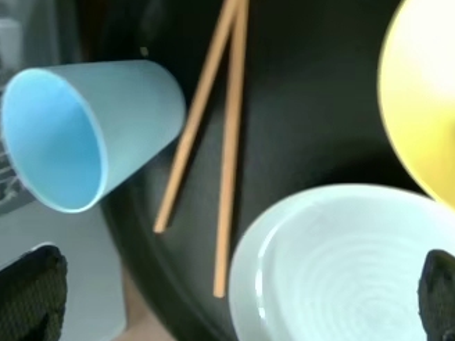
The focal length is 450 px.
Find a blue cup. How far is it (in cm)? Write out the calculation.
Location: (76, 129)
Edge pixels: (4, 144), (181, 129)
Apparent size = √((181 - 4)² + (144 - 129)²) = 178 px
True size ≈ 9.9 cm
Depth = focal length · true size / apparent size = 450 · 9.9 / 178 = 25.0 cm
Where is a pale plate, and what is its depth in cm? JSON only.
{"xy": [383, 276], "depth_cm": 24.7}
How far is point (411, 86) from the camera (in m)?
0.188
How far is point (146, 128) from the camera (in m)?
0.244
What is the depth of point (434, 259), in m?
0.089
